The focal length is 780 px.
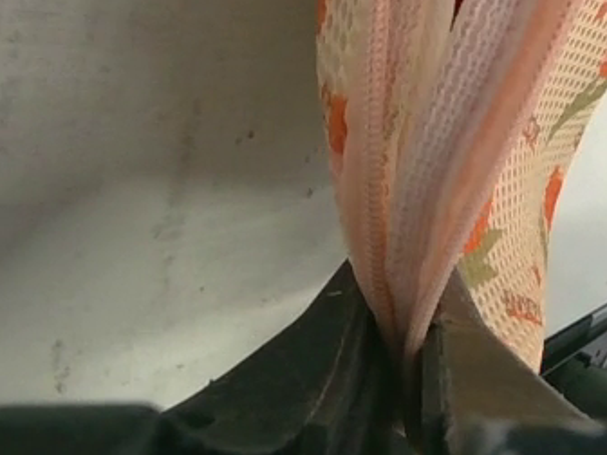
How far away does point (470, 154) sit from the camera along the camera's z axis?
4.05 inches

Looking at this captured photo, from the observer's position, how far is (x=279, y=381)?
0.088 metres

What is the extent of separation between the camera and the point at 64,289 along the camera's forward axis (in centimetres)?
17.7

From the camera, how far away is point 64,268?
0.572 ft

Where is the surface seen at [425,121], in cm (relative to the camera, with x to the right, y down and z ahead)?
(1.7, -1.4, 10.4)

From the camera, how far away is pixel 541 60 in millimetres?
97

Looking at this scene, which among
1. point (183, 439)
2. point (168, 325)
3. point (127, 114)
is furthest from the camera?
point (168, 325)

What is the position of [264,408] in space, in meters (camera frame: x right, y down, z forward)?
(-0.003, 0.018, 0.079)

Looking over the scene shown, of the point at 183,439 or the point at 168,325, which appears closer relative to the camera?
the point at 183,439

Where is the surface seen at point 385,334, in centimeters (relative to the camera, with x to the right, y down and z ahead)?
(1.2, 1.5, 11.0)

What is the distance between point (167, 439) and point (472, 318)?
0.074 metres

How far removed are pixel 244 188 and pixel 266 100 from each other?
0.92 inches

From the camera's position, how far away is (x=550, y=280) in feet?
1.335

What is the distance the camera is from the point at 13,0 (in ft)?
0.472

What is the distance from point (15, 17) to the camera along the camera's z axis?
0.145 meters

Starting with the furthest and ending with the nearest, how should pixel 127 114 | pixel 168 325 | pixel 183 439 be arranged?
pixel 168 325 > pixel 127 114 > pixel 183 439

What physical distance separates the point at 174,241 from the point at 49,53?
0.057 metres

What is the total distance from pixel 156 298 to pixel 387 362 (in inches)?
3.88

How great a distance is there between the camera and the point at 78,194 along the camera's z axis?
170 mm

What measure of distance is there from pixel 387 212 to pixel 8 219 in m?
0.084

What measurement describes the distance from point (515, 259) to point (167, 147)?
0.288 ft

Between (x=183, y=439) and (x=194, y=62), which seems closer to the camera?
(x=183, y=439)
